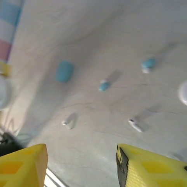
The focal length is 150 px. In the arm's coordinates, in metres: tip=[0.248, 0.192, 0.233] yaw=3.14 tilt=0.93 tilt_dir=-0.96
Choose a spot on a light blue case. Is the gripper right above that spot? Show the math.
Light blue case: pixel (64, 71)
Spot straight below the gripper: (160, 139)
Offset right in the image ≈ -0.203 m
Offset up in the image ≈ 0.173 m
Image right, in the arm's axes = (cos(yaw), sin(yaw)) = (cos(3.14), sin(3.14)) = (-1.000, 0.002)
Image up, in the arm's axes = (-sin(yaw), cos(yaw)) = (-0.002, -1.000)
Move = offset right × image right + offset up × image up = -0.203 × (-1.000, 0.002) + 0.173 × (-0.002, -1.000) = (0.203, -0.173) m
Goal = tip + move = (0.248, 0.192) + (0.203, -0.173) = (0.451, 0.019) m
Distance to move = √(0.203² + (-0.173)²) = 0.267 m
Lined up (within 0.02 m)? 0.267 ≥ 0.02, so no
